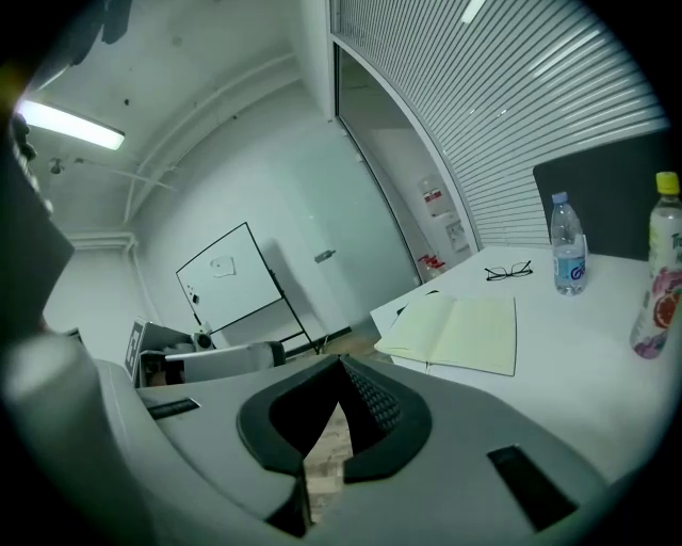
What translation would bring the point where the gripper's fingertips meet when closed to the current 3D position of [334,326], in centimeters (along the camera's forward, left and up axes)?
(184.7, 8.6, -64.7)

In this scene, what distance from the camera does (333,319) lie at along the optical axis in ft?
6.355

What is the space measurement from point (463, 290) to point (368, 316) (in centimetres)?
135.1

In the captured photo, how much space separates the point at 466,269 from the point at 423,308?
0.265 meters

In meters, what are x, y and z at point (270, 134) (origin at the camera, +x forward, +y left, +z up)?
(1.562, 0.893, 1.704)

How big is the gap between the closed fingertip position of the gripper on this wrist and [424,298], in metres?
0.424

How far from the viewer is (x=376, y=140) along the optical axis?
164.7 cm

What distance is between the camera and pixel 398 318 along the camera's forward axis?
438 millimetres

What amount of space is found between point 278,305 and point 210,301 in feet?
2.638

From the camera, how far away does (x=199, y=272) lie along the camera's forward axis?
147.3 cm

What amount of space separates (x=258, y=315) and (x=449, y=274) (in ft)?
6.407

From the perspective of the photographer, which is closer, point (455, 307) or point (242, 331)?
point (455, 307)

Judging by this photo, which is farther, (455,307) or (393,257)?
(393,257)

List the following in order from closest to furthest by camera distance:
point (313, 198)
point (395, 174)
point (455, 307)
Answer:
point (455, 307) < point (313, 198) < point (395, 174)

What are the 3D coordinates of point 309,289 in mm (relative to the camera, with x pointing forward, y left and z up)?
(1876, 378, -219)

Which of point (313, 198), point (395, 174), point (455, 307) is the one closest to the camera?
point (455, 307)

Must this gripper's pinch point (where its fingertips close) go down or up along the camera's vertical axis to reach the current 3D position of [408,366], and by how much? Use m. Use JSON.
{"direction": "down", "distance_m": 0.134}

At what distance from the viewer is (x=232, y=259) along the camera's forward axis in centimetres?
149.3

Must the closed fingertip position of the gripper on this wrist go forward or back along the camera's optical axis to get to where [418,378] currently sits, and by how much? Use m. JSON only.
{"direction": "back", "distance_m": 0.037}

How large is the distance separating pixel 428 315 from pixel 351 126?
2.101 metres

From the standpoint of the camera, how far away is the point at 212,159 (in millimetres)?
1593

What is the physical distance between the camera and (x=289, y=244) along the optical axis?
1794 millimetres

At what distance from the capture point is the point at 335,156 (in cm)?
143.5

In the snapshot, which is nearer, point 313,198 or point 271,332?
point 313,198

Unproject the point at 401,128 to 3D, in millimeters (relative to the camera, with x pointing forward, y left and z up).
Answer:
(1628, -781, 1865)

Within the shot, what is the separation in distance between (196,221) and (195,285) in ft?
3.052

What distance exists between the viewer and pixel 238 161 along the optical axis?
5.297 ft
